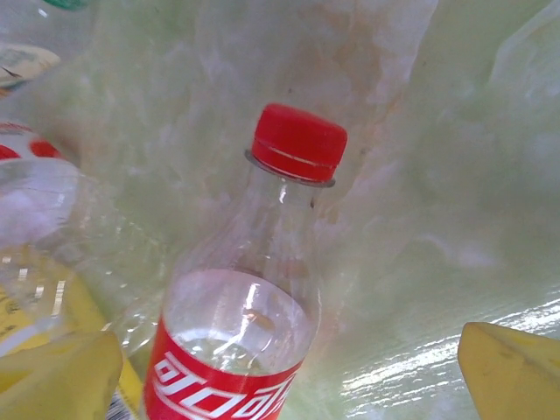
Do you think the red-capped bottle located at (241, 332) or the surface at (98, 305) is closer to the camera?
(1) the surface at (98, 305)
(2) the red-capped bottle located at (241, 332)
(2)
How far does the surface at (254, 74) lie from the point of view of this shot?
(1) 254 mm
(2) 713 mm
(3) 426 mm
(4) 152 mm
(4)
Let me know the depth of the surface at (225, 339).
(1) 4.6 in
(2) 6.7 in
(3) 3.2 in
(1)
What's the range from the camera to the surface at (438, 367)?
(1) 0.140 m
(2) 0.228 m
(1)
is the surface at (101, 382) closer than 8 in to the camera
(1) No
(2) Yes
(2)
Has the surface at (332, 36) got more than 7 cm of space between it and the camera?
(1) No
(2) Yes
(2)
